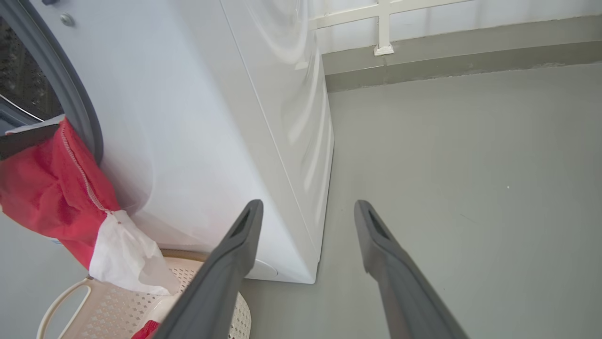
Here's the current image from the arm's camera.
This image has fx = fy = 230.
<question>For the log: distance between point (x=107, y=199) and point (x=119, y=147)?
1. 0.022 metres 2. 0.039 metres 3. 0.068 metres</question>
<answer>3</answer>
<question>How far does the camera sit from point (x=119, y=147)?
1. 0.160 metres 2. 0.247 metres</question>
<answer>2</answer>
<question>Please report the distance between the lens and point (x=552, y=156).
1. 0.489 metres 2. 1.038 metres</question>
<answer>1</answer>
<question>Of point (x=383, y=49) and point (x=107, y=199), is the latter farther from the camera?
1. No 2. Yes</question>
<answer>1</answer>
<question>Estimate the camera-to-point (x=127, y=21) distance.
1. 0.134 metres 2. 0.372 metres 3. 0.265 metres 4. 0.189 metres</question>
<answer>1</answer>
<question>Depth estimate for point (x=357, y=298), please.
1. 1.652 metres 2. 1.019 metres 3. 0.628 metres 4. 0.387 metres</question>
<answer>4</answer>
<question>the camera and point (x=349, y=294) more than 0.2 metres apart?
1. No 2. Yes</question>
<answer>2</answer>
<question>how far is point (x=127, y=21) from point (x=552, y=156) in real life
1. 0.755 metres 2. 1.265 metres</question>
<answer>1</answer>
